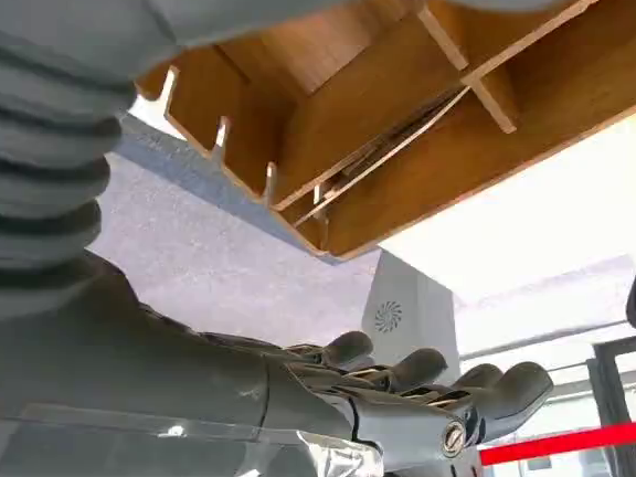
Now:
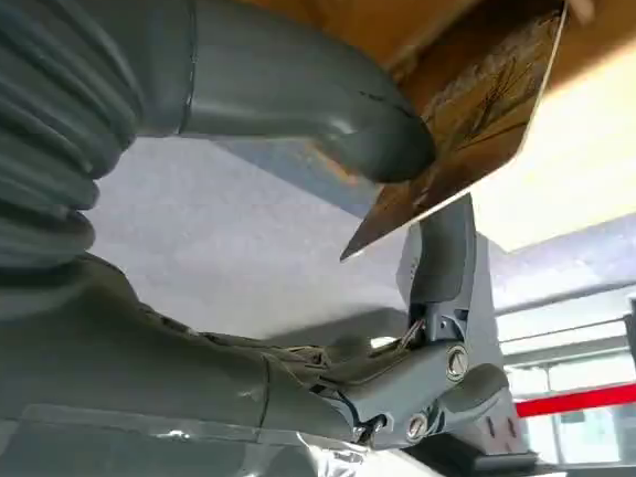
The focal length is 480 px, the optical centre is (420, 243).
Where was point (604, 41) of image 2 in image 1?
[530, 156]
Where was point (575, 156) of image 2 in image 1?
[528, 217]
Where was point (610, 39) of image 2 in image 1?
[534, 155]
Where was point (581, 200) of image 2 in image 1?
[535, 255]
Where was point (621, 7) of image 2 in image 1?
[542, 131]
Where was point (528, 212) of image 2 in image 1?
[487, 266]
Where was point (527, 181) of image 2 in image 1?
[485, 238]
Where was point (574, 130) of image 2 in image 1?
[526, 195]
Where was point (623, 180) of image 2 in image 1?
[572, 238]
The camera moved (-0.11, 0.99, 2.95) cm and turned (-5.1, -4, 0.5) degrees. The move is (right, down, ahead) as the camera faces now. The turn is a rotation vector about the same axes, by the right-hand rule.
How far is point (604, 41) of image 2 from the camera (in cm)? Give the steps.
Same point in image 1: (530, 156)
Lens distortion: small
With the camera's turn undone = (530, 156) rotated by (5.1, 4, -0.5) degrees = (568, 108)
Disparity in y = 108 - 41 = 67 px
Pixels from centre = 108 - 243 = -135 px
Depth = (focal length * move down - pixels from centre * move ahead) / disparity = (480 * 0.99 - (-135) * 2.95) / 67 = (475.2 - (-398.25)) / 67 = 873.45 / 67 = 13.0 cm
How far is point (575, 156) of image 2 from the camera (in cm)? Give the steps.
Same point in image 1: (528, 217)
Lens distortion: small
With the camera's turn undone = (528, 217) rotated by (5.1, 4, -0.5) degrees = (565, 172)
Disparity in y = 172 - 156 = 16 px
Pixels from centre = 172 - 243 = -71 px
Depth = (focal length * move down - pixels from centre * move ahead) / disparity = (480 * 0.99 - (-71) * 2.95) / 16 = (475.2 - (-209.45)) / 16 = 684.65 / 16 = 42.8 cm
